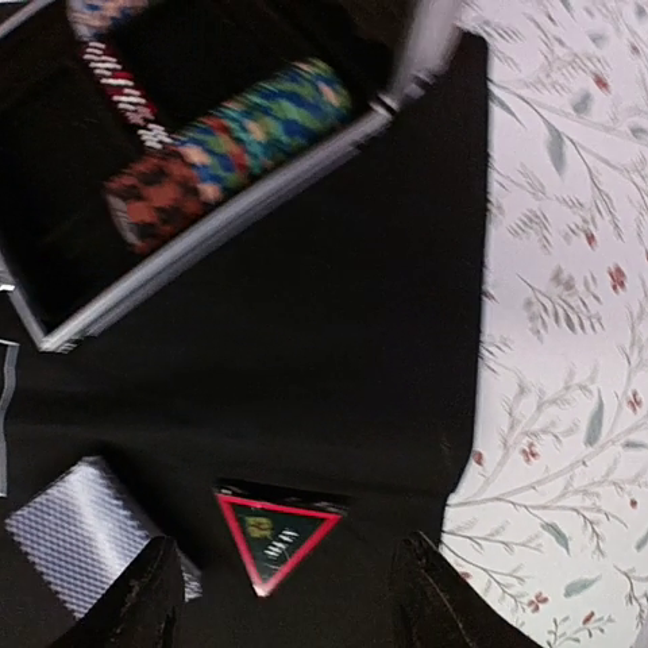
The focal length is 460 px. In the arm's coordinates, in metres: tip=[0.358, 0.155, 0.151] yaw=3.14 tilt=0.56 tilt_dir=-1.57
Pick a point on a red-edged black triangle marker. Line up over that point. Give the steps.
Red-edged black triangle marker: pixel (276, 533)
Where the gripper would land: (286, 458)
Offset right in the picture ≈ -0.007 m
Offset up in the picture ≈ -0.039 m
Picture right, in the arm's axes = (cos(yaw), sin(yaw)) = (cos(3.14), sin(3.14)) = (-1.000, 0.002)
Picture up, in the arm's axes = (-sin(yaw), cos(yaw)) = (-0.002, -1.000)
Move = offset right × picture right + offset up × picture up = -0.007 × (-1.000, 0.002) + (-0.039) × (-0.002, -1.000) = (0.007, 0.039) m
Target = tip + move = (0.358, 0.155) + (0.007, 0.039) = (0.365, 0.194) m
Length of the move = √(0.007² + 0.039²) = 0.040 m
Lined up already (within 0.02 m)? 0.040 ≥ 0.02, so no
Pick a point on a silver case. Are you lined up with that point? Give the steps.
Silver case: pixel (417, 70)
Where the gripper would land: (286, 458)
Offset right in the picture ≈ 0.067 m
Offset up in the picture ≈ 0.178 m
Picture right, in the arm's axes = (cos(yaw), sin(yaw)) = (cos(3.14), sin(3.14)) = (-1.000, 0.002)
Picture up, in the arm's axes = (-sin(yaw), cos(yaw)) = (-0.002, -1.000)
Move = offset right × picture right + offset up × picture up = 0.067 × (-1.000, 0.002) + 0.178 × (-0.002, -1.000) = (-0.067, -0.178) m
Target = tip + move = (0.358, 0.155) + (-0.067, -0.178) = (0.291, -0.023) m
Length of the move = √((-0.067)² + (-0.178)²) = 0.190 m
Lined up (within 0.02 m)? 0.190 ≥ 0.02, so no
